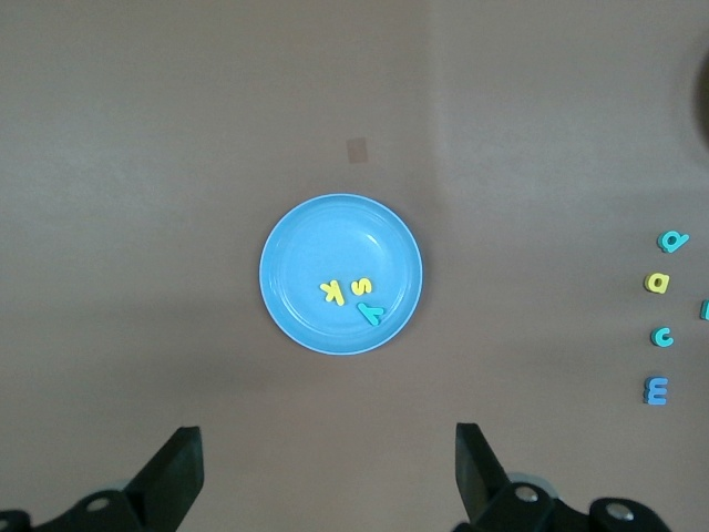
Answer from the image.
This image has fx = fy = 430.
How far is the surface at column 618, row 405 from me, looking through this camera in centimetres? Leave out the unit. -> 56.6
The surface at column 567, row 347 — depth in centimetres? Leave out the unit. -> 55.7
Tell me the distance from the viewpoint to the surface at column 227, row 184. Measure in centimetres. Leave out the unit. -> 53.1
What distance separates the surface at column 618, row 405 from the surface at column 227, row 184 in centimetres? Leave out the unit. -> 58.4
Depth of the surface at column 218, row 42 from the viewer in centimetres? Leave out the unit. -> 51.3
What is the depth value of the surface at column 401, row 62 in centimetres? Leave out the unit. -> 51.7
